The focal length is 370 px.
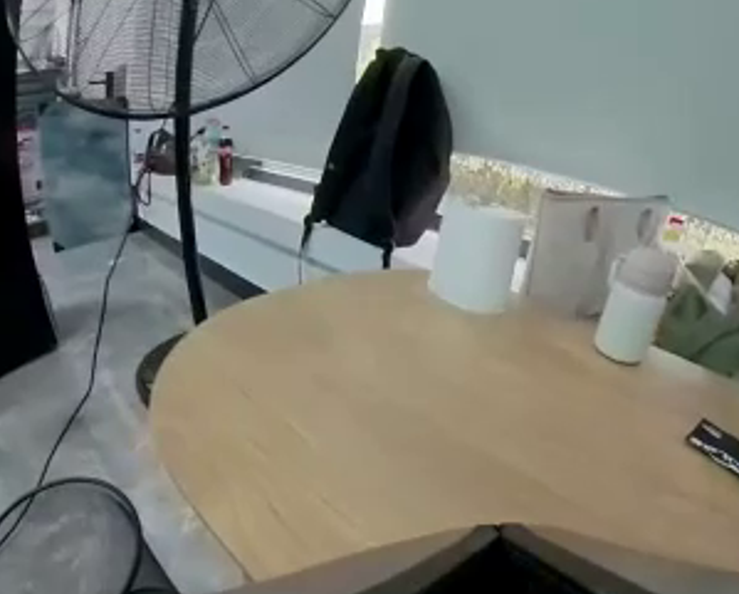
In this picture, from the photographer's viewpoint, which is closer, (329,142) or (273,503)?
(273,503)

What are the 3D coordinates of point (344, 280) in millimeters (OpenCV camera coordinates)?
(-35, -23, 554)

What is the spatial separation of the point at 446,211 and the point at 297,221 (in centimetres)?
71.1

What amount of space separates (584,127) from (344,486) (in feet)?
2.74

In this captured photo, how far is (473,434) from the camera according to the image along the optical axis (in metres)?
0.27

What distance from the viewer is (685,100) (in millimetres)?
535

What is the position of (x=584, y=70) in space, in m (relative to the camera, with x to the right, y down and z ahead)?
(0.425, -0.515, 0.671)

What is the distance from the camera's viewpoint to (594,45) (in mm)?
641

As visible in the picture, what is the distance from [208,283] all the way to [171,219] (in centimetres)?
48.7

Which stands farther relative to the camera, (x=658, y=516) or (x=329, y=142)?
(x=329, y=142)

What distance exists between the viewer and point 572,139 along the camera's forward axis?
2.399 feet

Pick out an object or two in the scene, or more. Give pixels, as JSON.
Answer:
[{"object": "round wire trash bin", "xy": [55, 563]}]

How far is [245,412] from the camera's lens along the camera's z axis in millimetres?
299

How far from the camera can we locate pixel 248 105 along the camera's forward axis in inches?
59.66

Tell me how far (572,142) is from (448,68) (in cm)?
39.0

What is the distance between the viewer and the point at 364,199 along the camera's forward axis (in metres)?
0.90

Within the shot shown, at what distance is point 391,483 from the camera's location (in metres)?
0.23

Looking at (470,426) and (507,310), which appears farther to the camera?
(507,310)
